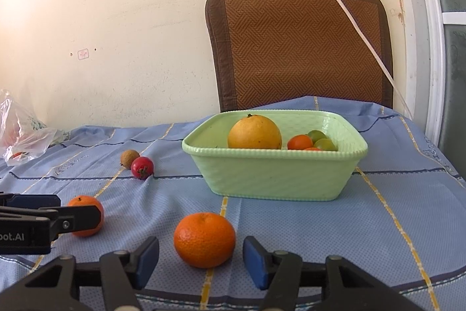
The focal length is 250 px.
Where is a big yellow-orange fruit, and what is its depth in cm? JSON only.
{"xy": [259, 132], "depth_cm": 25.6}
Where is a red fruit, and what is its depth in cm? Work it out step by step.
Pixel: (141, 168)
Edges: (132, 174), (151, 161)
Apparent size = sqrt((151 - 132)^2 + (174 - 161)^2) = 23 px
Real size: about 2.8 cm
Depth = focal length * real size / apparent size = 250 * 2.8 / 23 = 30.4 cm
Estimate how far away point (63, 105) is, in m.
0.58
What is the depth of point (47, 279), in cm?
6.9
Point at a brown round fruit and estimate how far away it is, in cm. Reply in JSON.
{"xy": [128, 156], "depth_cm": 32.2}
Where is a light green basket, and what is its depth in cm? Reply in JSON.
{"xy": [263, 174], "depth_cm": 20.3}
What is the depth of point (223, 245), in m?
0.15
